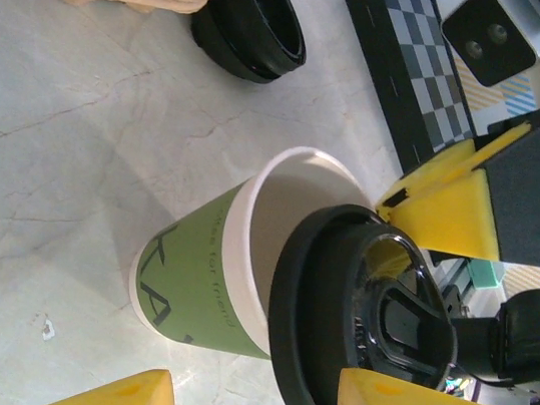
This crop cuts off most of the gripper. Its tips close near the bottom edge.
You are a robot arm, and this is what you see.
### how far is the cup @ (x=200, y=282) away from the gripper tips
In centimeters, please. Number only.
6.3

